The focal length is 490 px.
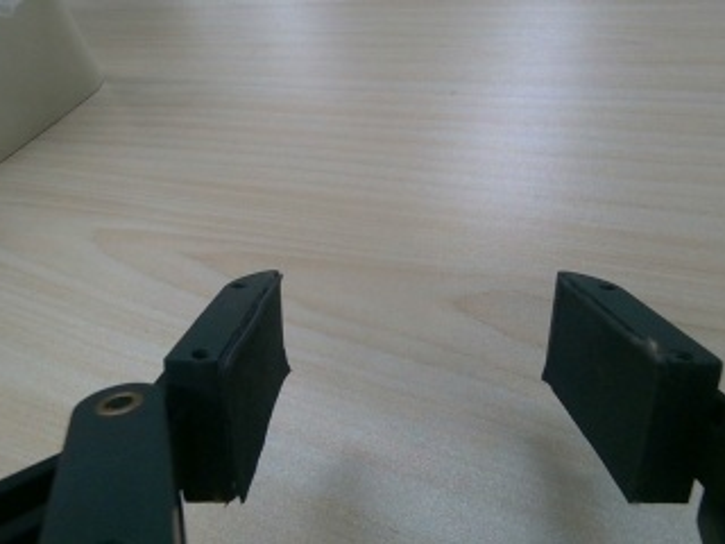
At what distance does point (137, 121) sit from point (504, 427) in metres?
0.24

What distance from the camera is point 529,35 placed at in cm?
25.1

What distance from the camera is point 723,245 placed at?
145 millimetres

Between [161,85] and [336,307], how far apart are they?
204 millimetres

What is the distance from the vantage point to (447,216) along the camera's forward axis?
6.82 inches

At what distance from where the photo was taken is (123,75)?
301 mm

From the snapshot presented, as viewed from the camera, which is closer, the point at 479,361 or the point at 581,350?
the point at 581,350

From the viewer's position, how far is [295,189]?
197 mm

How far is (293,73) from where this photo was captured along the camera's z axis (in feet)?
0.87

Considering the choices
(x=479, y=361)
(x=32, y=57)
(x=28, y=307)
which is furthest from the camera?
(x=32, y=57)

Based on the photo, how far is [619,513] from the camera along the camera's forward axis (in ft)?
0.34

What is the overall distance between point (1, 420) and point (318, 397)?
0.317ft

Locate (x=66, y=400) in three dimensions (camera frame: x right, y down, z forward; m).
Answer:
(-0.088, 0.038, 0.148)

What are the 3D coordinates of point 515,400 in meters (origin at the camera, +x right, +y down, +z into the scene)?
(0.039, 0.033, 0.124)

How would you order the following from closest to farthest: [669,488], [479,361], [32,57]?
[669,488] → [479,361] → [32,57]

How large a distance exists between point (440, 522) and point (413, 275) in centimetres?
7.3

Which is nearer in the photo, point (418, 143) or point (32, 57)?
point (418, 143)

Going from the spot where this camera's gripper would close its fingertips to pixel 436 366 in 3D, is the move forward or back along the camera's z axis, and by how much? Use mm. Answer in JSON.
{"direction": "forward", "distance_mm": 23}

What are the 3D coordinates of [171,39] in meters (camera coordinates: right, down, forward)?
(-0.127, -0.155, 0.328)

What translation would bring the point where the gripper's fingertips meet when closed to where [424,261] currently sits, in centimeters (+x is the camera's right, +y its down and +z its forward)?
(1.0, -1.0, 4.8)

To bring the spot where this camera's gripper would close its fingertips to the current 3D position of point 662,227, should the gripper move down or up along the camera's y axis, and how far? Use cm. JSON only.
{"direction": "up", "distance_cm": 2.0}

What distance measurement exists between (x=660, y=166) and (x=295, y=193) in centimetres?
13.4

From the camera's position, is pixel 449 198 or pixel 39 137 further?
pixel 39 137

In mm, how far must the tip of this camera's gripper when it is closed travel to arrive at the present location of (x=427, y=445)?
37

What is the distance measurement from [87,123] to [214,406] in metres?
0.26

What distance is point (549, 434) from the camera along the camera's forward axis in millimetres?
117

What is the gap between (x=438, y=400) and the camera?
12.8 cm
